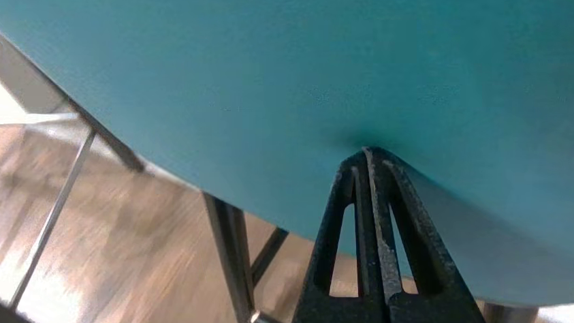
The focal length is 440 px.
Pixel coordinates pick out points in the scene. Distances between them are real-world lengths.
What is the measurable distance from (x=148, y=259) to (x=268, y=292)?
0.858ft

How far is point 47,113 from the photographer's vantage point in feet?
4.093

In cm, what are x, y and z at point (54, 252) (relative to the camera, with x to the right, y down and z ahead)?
(-47.7, 18.9, 95.3)

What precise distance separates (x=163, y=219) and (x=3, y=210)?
15.37 inches

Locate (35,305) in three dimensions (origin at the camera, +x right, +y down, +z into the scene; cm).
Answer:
(-47.8, 27.7, 88.4)

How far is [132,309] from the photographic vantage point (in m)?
0.836

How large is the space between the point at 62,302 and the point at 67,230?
16.6 cm

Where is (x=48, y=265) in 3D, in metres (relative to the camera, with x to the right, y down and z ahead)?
(-0.479, 0.212, 0.936)

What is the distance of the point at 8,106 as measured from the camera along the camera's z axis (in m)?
1.298

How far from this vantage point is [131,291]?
0.862 m

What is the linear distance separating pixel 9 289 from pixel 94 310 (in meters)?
0.195

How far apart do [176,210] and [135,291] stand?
0.182 meters

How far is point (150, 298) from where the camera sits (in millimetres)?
842

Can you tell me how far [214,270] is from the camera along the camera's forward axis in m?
0.851

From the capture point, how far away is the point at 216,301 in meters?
0.811

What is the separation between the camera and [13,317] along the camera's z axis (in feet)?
2.344

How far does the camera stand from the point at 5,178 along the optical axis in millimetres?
1119
